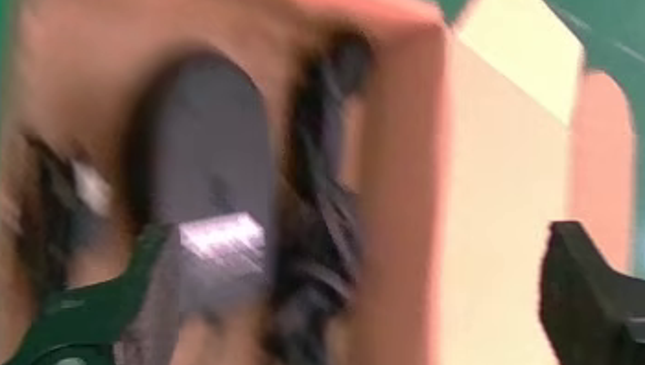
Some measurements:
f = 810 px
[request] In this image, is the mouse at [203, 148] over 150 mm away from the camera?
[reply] Yes.
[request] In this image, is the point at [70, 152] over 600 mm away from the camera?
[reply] No.
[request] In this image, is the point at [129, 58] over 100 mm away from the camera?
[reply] Yes.
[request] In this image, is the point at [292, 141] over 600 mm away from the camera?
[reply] No.
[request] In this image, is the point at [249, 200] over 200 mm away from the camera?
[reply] Yes.
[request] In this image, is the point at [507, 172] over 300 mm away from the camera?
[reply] Yes.
